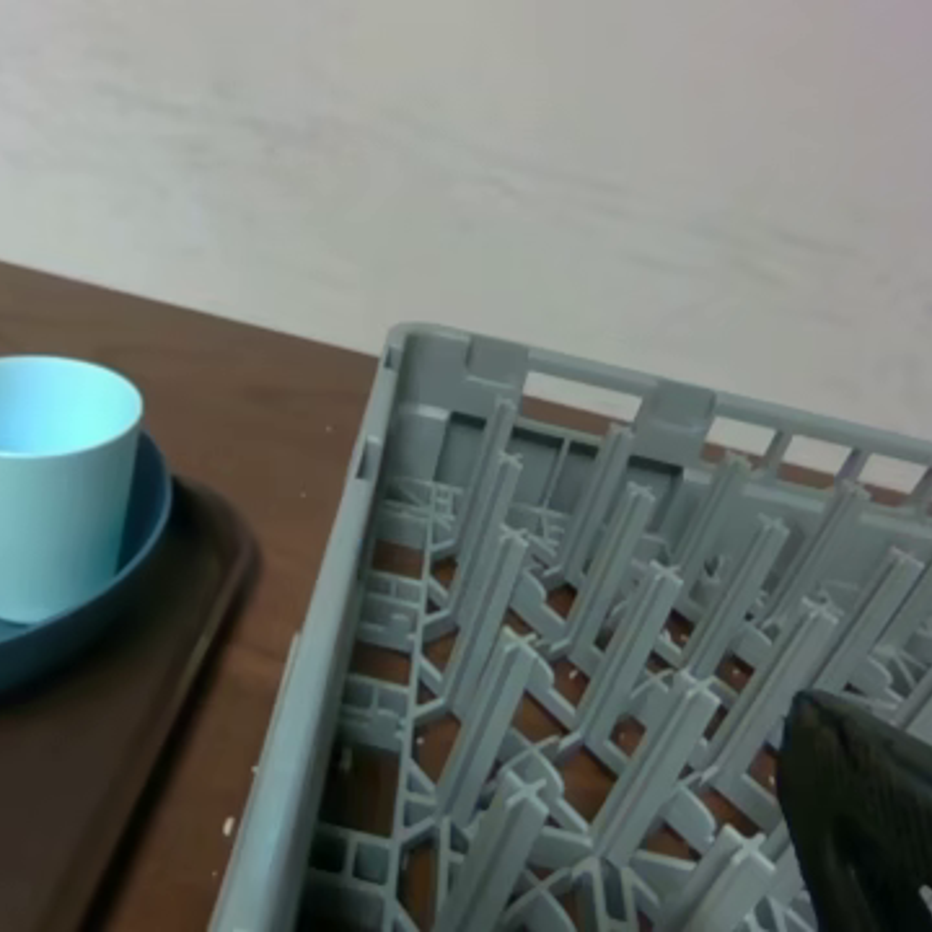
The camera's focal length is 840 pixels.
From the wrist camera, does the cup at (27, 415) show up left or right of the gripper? For the cup at (27, 415), it's left.
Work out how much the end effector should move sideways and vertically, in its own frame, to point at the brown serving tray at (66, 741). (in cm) It's 9.7 cm left and 13.2 cm down.
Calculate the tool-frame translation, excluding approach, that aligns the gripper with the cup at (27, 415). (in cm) The gripper should go 12.5 cm left and 4.6 cm down.
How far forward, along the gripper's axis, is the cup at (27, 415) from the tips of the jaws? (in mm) Close to 227 mm.
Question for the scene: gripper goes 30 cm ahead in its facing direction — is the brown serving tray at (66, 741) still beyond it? No.
